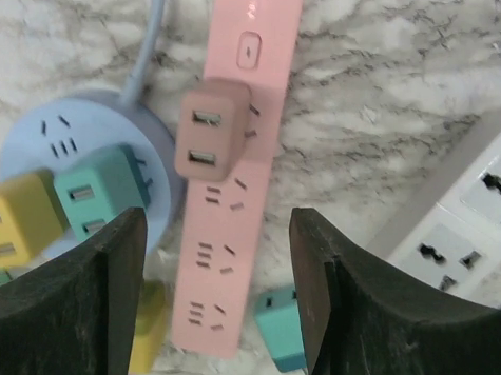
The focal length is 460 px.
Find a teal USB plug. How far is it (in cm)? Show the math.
Location: (275, 312)
Endpoints: (272, 291), (286, 372)
Span in pixels = √((286 - 272)² + (372 - 291)²) = 82 px
Physical span ≈ 5.0 cm
Distance = focal length · physical span / span in pixels = 460 · 5.0 / 82 = 28.0 cm
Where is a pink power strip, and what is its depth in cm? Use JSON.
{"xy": [257, 10], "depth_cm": 22.7}
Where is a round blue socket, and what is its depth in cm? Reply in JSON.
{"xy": [83, 122], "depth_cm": 25.5}
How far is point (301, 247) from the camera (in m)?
0.12
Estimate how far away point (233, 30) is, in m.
0.23
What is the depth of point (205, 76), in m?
0.24
